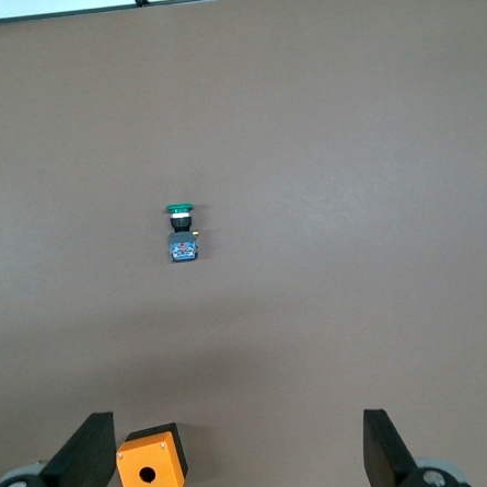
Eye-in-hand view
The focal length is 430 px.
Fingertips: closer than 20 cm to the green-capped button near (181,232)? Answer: no
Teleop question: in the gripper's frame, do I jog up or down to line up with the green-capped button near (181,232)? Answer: up
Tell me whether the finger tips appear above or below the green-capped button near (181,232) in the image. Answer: below
